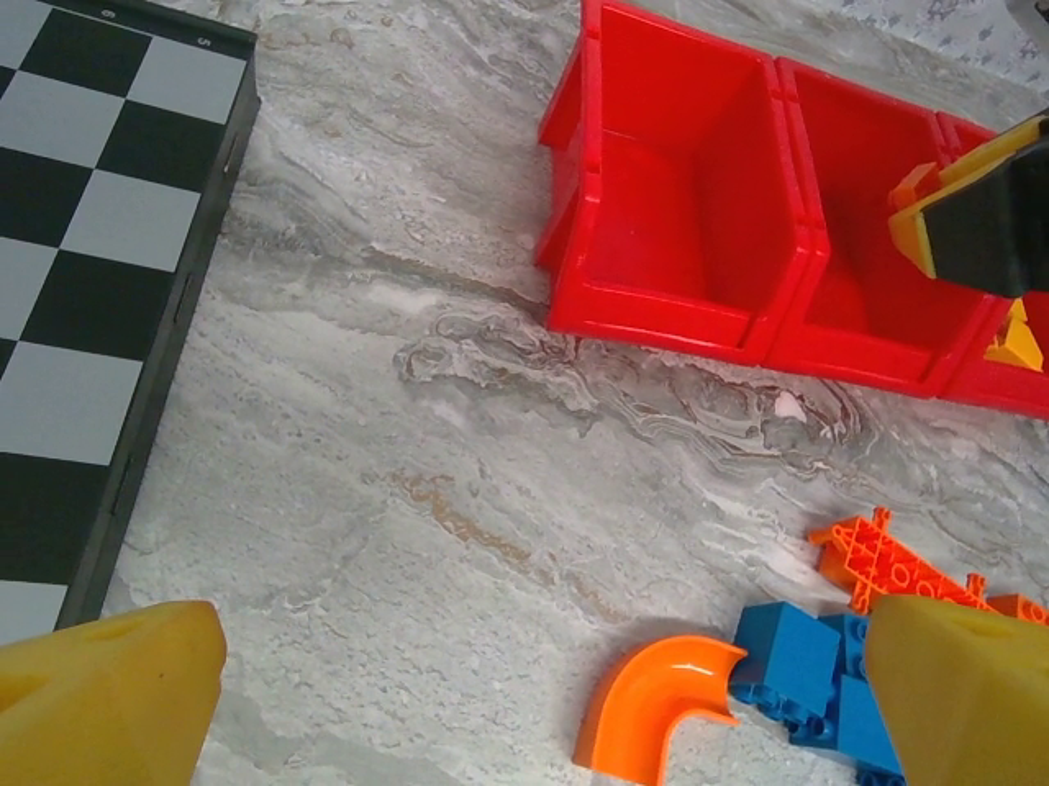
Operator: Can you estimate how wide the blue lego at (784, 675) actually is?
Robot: 38 mm
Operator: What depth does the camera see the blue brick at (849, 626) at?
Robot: 307 mm
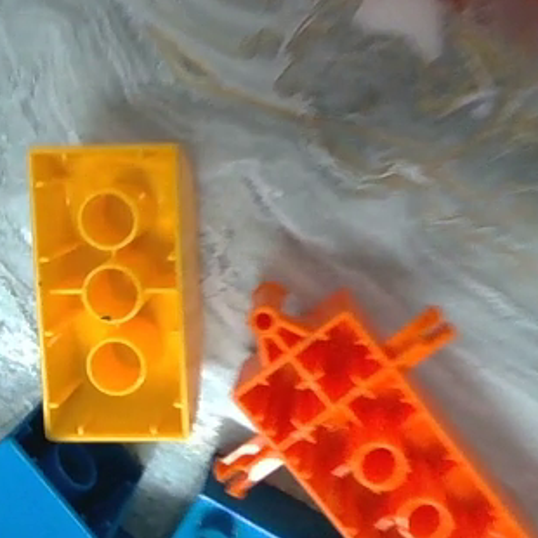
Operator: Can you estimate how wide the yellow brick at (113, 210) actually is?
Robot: 35 mm
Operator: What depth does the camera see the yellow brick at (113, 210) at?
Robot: 146 mm
